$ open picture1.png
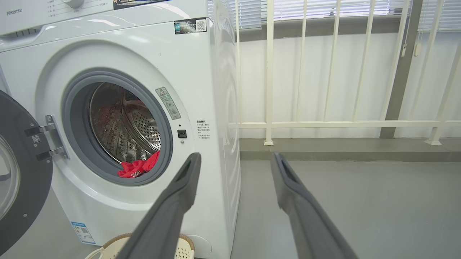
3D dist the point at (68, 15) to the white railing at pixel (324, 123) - 139.2 cm
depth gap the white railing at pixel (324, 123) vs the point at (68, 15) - 90.0 cm
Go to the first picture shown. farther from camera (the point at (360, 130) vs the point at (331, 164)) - The point at (360, 130)
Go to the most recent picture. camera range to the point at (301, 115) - 132.6 cm
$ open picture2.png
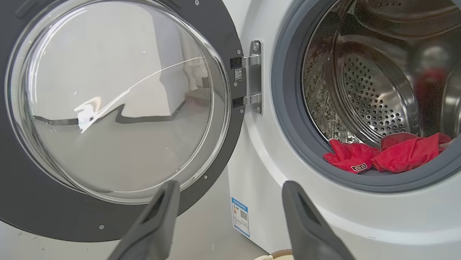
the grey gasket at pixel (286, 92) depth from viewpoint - 51.7 cm
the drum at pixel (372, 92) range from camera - 73.9 cm
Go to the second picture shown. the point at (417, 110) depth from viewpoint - 65.3 cm
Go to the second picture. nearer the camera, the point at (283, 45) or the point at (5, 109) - The point at (5, 109)
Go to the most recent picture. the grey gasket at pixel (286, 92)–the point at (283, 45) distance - 8.4 cm
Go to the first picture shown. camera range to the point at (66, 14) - 37.8 cm
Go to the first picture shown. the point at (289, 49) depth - 117.8 cm
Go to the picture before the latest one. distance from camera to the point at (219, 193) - 48.4 cm
